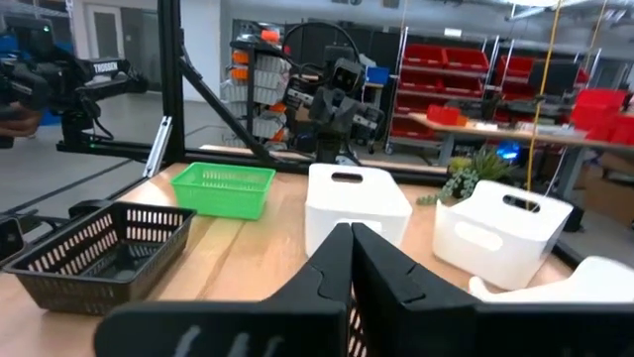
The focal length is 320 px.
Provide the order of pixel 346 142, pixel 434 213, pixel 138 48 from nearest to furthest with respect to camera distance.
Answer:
pixel 434 213
pixel 346 142
pixel 138 48

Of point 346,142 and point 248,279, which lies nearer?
point 248,279

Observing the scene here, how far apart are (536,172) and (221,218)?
3672mm

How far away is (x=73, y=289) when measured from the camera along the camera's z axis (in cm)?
27.2

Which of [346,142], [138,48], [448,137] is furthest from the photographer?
[138,48]

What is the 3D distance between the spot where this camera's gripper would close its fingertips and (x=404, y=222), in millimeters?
297

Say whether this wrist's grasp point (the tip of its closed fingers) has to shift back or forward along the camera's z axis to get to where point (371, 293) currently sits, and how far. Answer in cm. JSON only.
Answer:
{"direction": "back", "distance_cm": 3.2}

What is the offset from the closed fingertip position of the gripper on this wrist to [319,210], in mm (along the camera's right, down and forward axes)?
(-9, 19, 287)

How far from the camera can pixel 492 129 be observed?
2.332m

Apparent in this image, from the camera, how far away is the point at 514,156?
3605mm

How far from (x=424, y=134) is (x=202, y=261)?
4126mm

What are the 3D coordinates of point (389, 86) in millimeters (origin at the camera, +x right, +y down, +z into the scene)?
(897, -1167, 4015)

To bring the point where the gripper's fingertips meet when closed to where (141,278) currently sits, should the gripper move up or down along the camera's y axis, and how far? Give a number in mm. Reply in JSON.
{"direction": "down", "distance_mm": 71}

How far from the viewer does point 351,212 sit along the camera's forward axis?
395 millimetres

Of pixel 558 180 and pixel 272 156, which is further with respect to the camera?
pixel 558 180

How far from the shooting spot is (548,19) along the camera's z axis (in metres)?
4.031

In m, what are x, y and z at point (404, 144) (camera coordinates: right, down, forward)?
(1.136, -0.469, 4.218)

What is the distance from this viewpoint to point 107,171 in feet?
8.846

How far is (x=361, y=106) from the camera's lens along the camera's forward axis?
22.92 inches

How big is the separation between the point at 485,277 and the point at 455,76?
157.86 inches

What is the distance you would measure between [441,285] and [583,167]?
3.800 meters

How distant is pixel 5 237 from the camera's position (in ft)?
1.138

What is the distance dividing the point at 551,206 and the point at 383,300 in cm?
53.3

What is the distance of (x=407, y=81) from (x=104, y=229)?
4037 millimetres

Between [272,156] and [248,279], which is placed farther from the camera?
[272,156]

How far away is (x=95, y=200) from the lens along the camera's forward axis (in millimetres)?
501

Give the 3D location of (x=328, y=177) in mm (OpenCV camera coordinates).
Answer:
(17, -5, 556)
